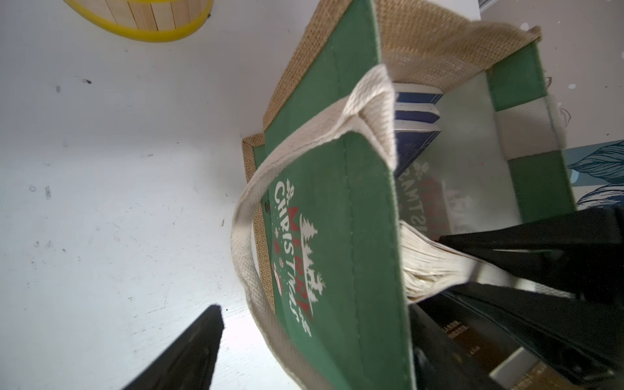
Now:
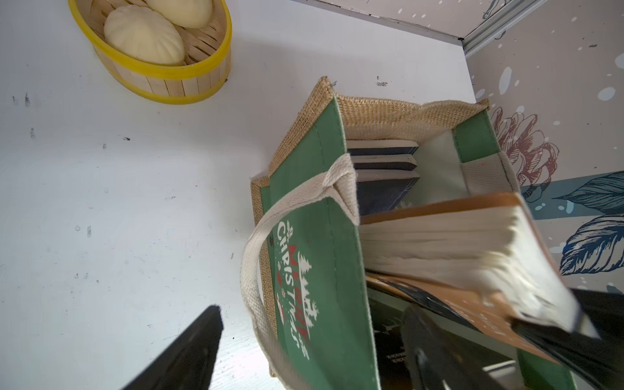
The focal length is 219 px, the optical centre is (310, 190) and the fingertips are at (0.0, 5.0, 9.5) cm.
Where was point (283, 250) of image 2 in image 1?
[281, 214]
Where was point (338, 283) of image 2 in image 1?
[355, 250]
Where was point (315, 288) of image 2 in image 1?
[320, 257]
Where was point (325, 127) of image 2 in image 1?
[346, 37]
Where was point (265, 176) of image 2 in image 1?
[259, 134]
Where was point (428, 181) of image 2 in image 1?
[449, 138]
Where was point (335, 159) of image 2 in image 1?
[364, 74]
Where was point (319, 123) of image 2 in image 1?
[337, 34]
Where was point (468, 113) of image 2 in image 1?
[513, 46]
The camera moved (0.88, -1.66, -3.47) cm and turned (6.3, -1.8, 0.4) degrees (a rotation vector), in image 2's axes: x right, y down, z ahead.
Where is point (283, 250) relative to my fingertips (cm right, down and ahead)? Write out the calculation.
Same point in image 1: (281, 214)
Lens distortion: small, but non-square pixels can throw off triangulation
Depth: about 22.7 cm
Right of the camera: about -2.8 cm
Down from the camera: about 5.8 cm
From the fingertips = (right, down, depth) - fingertips = (-2.8, 5.8, 22.7) - (0.0, 5.0, 9.5) = (-2.8, 0.8, 13.2) cm
Is that point where the fingertips would close? no
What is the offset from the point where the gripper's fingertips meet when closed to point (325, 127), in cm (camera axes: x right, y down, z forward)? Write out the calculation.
Same point in image 1: (346, 37)
Lens distortion: small
With the camera's turn undone = (346, 37) rotated by (-6.3, 1.8, -0.4) degrees = (350, 69)
Shift in y = 69 - 127 = -58 px
Pixels from centre = 69 - 190 = -121 px
Depth = (focal length * move down - pixels from centre * move ahead) / shift = (219 * (-1.66) - (-121) * (-3.47)) / (-58) = (-363.54 - 419.87) / (-58) = -783.41 / (-58) = 13.5 cm
Right of the camera: about 0.9 cm
Down from the camera: about -3.7 cm
From the fingertips = (right, down, depth) - fingertips = (0.9, -3.7, 13.5) - (0.0, 5.0, 9.5) = (0.9, -8.7, 4.0) cm
Is that point where the fingertips would close? no
